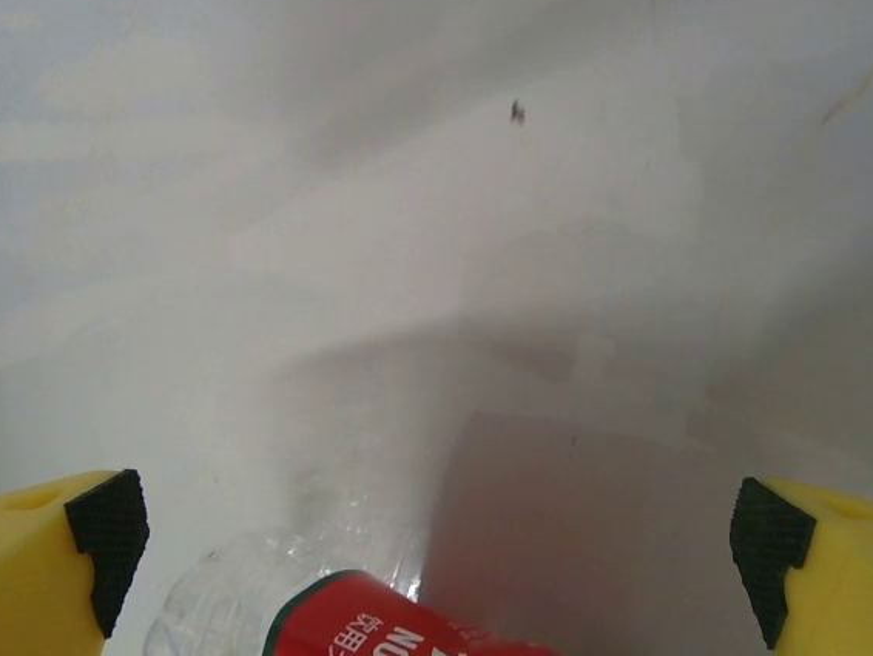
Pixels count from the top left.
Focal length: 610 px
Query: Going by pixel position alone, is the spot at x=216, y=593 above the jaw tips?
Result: No.
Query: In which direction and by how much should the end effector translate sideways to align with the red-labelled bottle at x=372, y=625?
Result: From here, 1.1 centimeters left.
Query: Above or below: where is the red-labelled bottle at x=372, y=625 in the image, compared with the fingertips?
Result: In the image, the red-labelled bottle at x=372, y=625 is below the fingertips.
